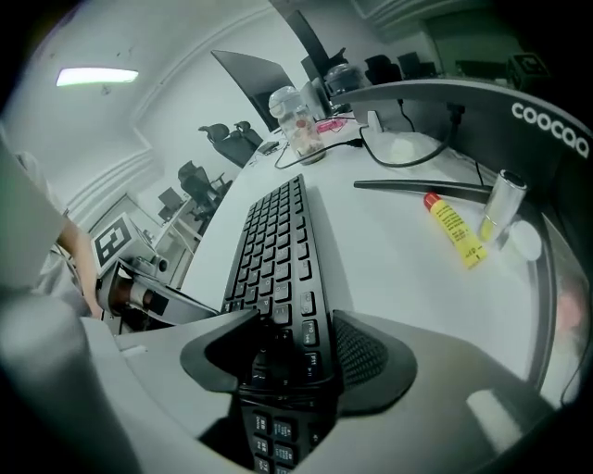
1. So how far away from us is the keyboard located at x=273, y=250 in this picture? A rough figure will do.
Roughly 149 millimetres.
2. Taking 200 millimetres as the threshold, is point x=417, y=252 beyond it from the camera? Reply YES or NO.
NO.
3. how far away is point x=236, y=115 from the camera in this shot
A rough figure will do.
Roughly 1919 millimetres.
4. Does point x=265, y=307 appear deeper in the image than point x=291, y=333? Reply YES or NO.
YES.
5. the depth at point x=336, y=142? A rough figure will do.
Roughly 348 millimetres.
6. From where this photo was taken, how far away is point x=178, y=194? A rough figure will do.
Roughly 2421 millimetres.
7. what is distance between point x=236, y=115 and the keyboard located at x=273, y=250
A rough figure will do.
Roughly 3073 millimetres.
